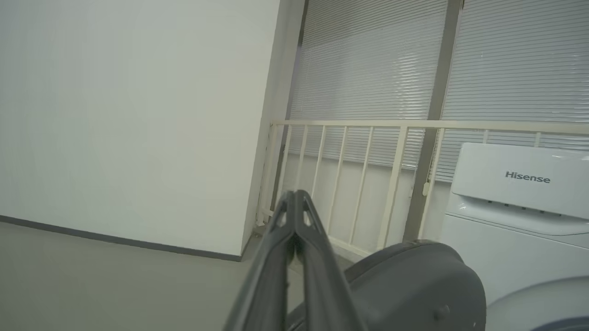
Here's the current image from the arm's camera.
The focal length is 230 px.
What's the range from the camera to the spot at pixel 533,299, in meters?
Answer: 0.311 m
